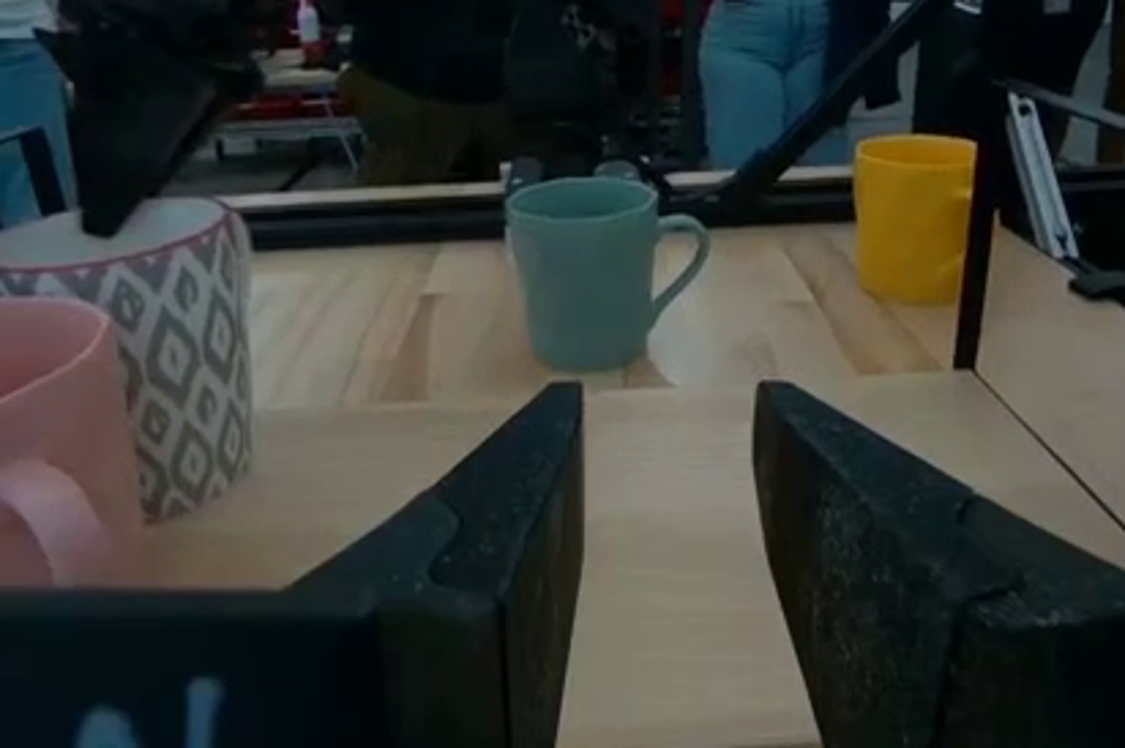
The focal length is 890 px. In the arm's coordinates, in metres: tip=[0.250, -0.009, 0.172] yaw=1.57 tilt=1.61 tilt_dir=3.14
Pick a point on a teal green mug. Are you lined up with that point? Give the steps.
Teal green mug: at (588, 225)
Spot straight below the gripper: below the picture
Gap right in the picture ~ -0.022 m
Gap up in the picture ~ 0.369 m
Picture right, in the arm's axes = (cos(yaw), sin(yaw)) = (cos(1.57), sin(1.57)) = (0.001, 1.000)
Picture up, in the arm's axes = (-sin(yaw), cos(yaw)) = (-1.000, 0.001)
Move = gap right * picture right + gap up * picture up = -0.022 * (0.001, 1.000) + 0.369 * (-1.000, 0.001) = (-0.369, -0.022) m
Target = tip + move = (0.250, -0.009) + (-0.369, -0.022) = (-0.119, -0.031) m
Distance to move = sqrt((-0.369)**2 + (-0.022)**2) = 0.370 m
Lined up (within 0.02 m)? 0.370 >= 0.02, so no
